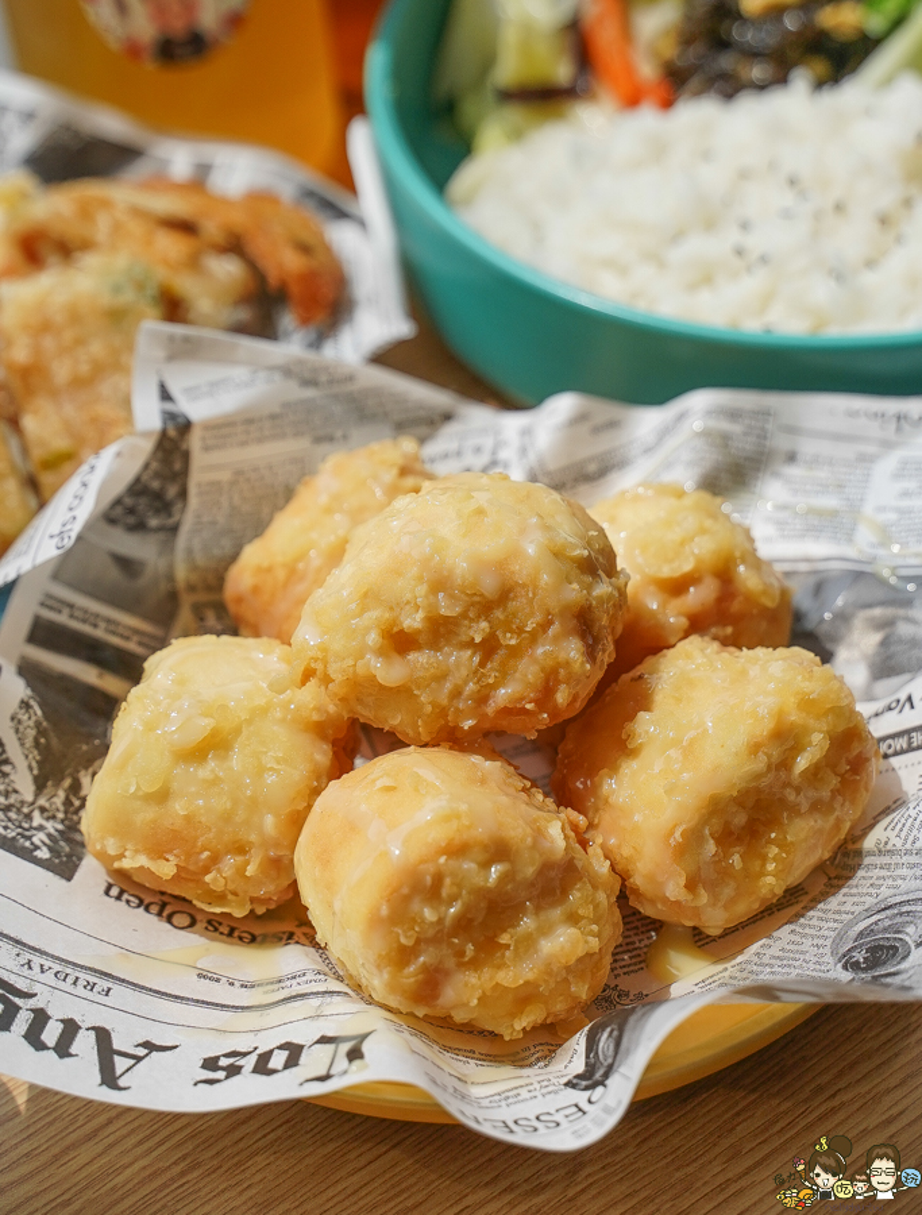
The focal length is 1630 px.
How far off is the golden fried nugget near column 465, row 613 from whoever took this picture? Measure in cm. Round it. 24 cm
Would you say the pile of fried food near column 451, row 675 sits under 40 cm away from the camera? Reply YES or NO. YES
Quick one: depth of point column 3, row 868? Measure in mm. 248 mm
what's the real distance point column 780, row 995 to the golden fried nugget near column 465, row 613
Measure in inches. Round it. 3 in
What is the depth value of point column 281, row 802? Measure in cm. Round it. 25 cm
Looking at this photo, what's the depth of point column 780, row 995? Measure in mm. 227 mm
